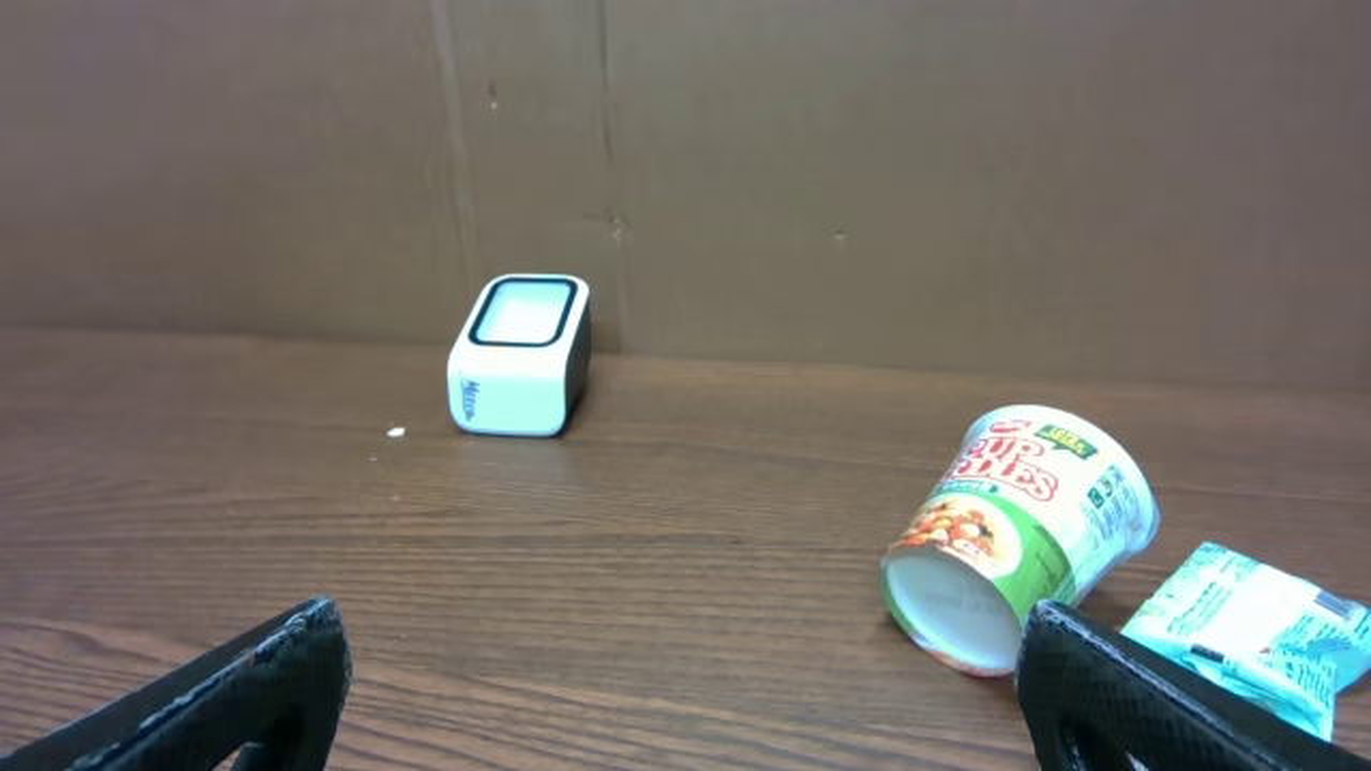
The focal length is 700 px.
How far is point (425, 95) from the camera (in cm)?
59.3
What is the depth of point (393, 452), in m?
0.500
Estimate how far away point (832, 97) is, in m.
0.535
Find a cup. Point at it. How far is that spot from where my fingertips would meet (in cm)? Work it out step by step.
Where the fingertips would meet: pixel (677, 637), depth ≈ 9.5 cm
Cup: pixel (1040, 512), depth ≈ 29.9 cm
Ahead = object depth − fingertip depth = 29.9 − 9.5 = 20.4 cm
Right of the fingertips ≈ 15.6 cm
Down from the fingertips ≈ 2.2 cm
Distance = √(ahead² + right² + down²) = √(20.4² + 15.6² + 2.2²) = 25.8 cm
